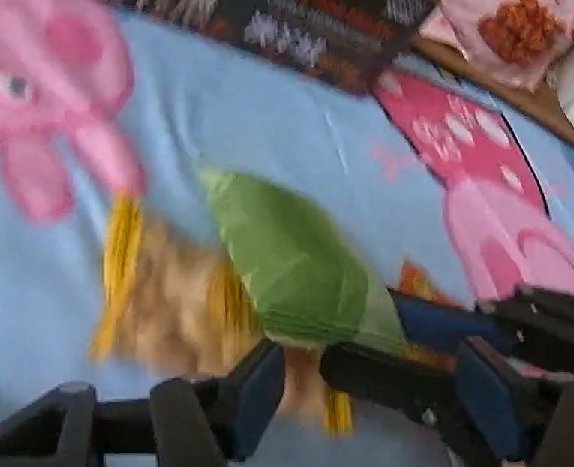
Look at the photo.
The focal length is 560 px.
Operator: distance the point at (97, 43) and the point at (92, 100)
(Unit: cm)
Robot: Roughly 4.2 centimetres.
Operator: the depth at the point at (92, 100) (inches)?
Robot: Roughly 8.7 inches.
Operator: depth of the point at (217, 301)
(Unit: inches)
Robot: Roughly 7.3 inches.
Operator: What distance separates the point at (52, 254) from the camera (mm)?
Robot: Roughly 171 millimetres.
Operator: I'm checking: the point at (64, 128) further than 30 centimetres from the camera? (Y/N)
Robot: N.
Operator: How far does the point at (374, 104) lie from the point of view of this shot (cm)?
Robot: Roughly 36.2 centimetres.
